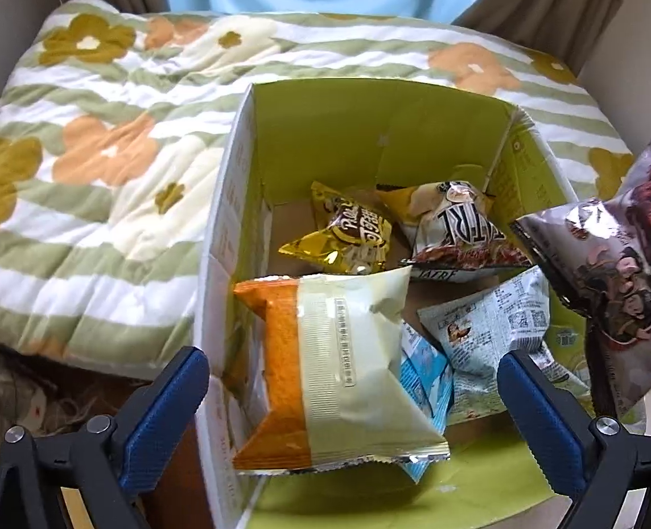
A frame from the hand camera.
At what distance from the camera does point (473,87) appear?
84 cm
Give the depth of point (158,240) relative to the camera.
56 cm
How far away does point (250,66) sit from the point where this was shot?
81 cm
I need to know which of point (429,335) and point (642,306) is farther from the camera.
point (429,335)
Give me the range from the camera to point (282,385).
15 cm
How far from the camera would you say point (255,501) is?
18 cm
